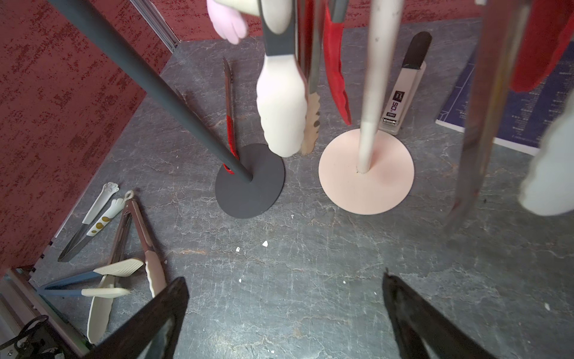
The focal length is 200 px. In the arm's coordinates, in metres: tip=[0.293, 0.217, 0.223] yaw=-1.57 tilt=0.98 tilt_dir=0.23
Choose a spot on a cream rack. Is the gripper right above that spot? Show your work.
Cream rack: at (371, 93)
Going straight down, the gripper lands at: (333, 289)
Offset right in the picture ≈ 0.065 m
Offset up in the picture ≈ 0.140 m
Picture right, in the arm's axes = (cos(yaw), sin(yaw)) = (cos(-1.57), sin(-1.57)) = (0.001, -1.000)
Picture up, in the arm's axes = (-sin(yaw), cos(yaw)) = (1.000, 0.001)
Move = offset right × picture right + offset up × picture up = 0.065 × (0.001, -1.000) + 0.140 × (1.000, 0.001) = (0.140, -0.065) m
Target = tip + move = (0.293, 0.217) + (0.140, -0.065) = (0.433, 0.152) m
Distance to move = √(0.140² + (-0.065)²) = 0.154 m
Lined up (within 0.02 m)? 0.154 ≥ 0.02, so no
